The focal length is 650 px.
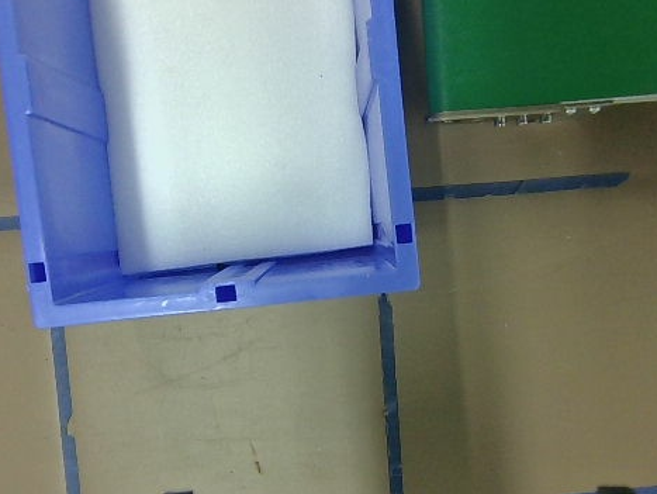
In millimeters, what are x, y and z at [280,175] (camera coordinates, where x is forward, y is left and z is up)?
(435, 32, 48)

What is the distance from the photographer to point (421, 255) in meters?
0.471

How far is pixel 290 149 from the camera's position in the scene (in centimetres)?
43.5

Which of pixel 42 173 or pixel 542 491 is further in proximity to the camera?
pixel 542 491

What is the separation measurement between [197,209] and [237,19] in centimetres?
12.6

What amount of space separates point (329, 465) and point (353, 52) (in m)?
0.294

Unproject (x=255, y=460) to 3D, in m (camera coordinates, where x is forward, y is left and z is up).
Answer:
(0.480, 0.054, -0.159)

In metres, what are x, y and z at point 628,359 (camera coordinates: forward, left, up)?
(0.473, -0.221, -0.083)

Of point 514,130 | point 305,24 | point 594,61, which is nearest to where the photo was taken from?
point 594,61

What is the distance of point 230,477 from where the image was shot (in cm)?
48.1

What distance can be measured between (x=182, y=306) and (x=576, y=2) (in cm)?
29.2

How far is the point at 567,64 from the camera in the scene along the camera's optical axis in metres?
0.395

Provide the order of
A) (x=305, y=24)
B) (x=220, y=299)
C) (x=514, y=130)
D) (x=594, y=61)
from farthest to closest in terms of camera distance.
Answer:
(x=514, y=130) > (x=305, y=24) > (x=594, y=61) > (x=220, y=299)

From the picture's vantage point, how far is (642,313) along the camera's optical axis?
471 millimetres

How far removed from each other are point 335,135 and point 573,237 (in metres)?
0.188

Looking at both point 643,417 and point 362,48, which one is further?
point 643,417

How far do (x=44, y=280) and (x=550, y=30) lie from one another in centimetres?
32.2

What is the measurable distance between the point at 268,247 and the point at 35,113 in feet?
0.530

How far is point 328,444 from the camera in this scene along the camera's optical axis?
0.478 meters

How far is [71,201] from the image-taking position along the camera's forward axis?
374 mm

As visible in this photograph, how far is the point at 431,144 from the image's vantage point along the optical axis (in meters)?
0.468

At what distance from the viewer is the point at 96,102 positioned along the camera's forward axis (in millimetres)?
423

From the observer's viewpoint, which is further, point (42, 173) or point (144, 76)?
point (144, 76)
